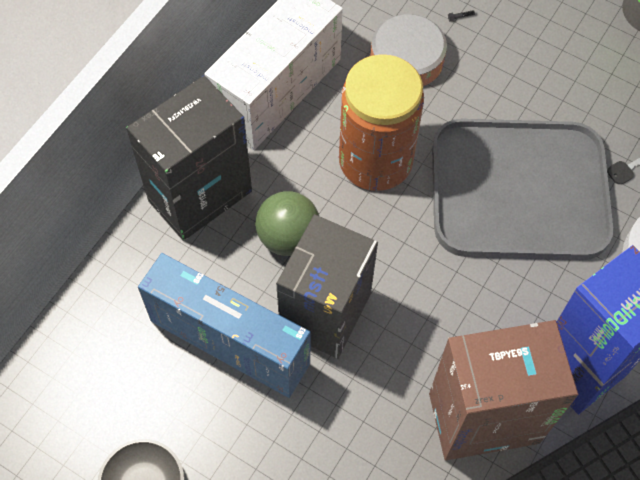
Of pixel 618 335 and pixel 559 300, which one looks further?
pixel 559 300

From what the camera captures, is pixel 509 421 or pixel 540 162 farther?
pixel 540 162

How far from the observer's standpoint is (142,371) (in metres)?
1.019

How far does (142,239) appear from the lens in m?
1.083

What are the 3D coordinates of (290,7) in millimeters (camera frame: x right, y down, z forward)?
(-32, -250, 1101)

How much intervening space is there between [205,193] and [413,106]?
227 millimetres

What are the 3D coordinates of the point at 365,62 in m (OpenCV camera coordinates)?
(0.045, -0.175, 1.008)

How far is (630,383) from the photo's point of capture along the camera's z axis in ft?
3.340

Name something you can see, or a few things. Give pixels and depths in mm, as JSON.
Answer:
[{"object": "can", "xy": [412, 43], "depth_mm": 1154}, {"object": "jar", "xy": [380, 121], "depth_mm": 987}]

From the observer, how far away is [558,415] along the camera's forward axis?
901mm

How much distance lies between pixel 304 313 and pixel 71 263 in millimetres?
298

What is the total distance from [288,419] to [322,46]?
0.405 metres

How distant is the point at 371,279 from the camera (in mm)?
1011

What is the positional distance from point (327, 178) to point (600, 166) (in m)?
0.299

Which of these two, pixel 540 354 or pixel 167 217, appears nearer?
pixel 540 354

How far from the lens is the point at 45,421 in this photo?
996 mm

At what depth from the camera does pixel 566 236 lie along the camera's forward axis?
1085 millimetres

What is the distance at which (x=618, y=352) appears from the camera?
0.857m
